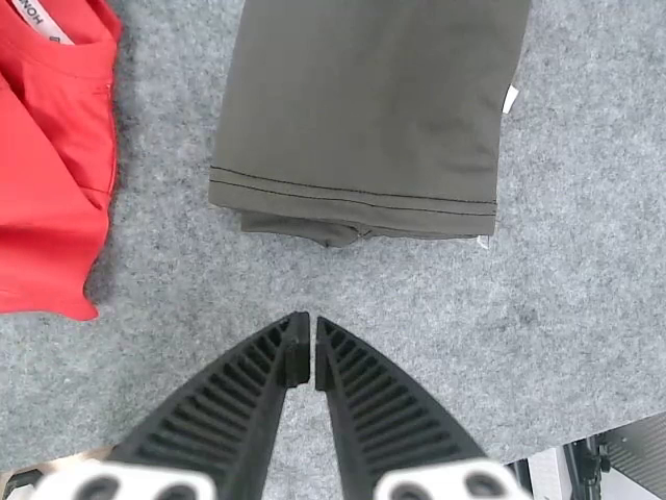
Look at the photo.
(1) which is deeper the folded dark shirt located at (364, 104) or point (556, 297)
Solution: point (556, 297)
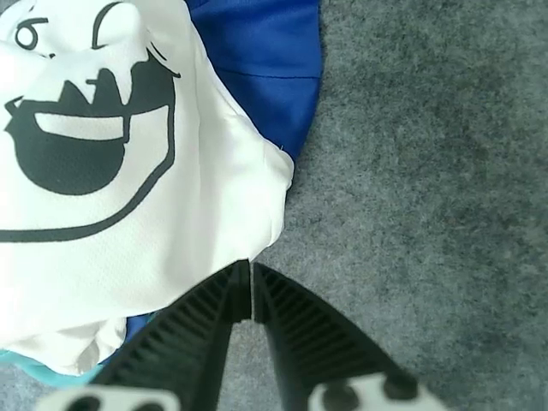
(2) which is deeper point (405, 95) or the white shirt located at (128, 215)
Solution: point (405, 95)
